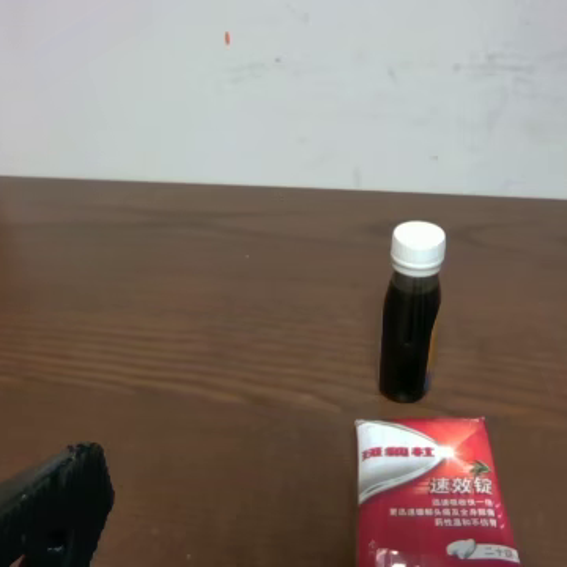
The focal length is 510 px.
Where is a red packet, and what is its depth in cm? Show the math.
Location: (433, 517)
Endpoints: (360, 493), (500, 492)
Size in the image = sqrt((500 - 360)^2 + (493 - 492)^2) = 140 px
Physical size ≈ 6.4 cm
Depth = focal length * physical size / size in the image = 510 * 6.4 / 140 = 23.3 cm
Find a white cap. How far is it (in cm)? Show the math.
Location: (419, 237)
Endpoints: (418, 221), (418, 276)
Size in the image = 276 - 221 = 55 px
Physical size ≈ 3.2 cm
Depth = focal length * physical size / size in the image = 510 * 3.2 / 55 = 29.7 cm
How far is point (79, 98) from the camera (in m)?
0.60
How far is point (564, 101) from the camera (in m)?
0.53
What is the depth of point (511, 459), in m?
0.29
